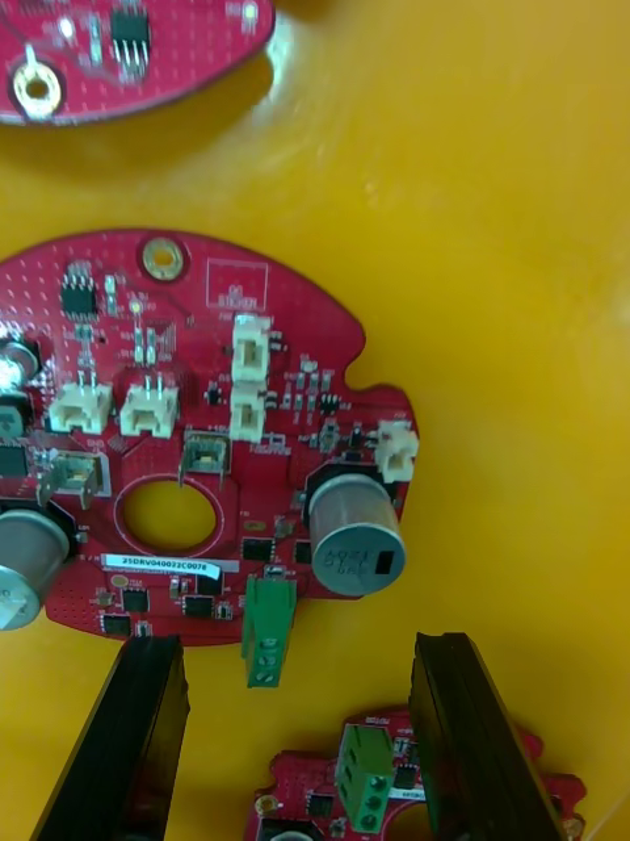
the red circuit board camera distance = 3.6 inches
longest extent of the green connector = 0.9 inches
